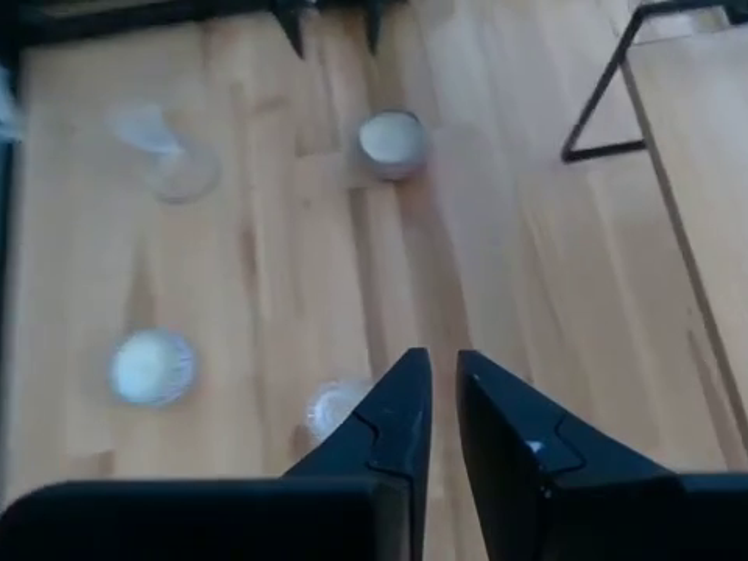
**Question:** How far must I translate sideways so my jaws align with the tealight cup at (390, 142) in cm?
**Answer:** 2.1cm left.

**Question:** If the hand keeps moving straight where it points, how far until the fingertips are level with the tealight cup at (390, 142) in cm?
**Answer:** Around 36.6cm.

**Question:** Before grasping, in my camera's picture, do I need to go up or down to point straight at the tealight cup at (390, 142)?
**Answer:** Up.

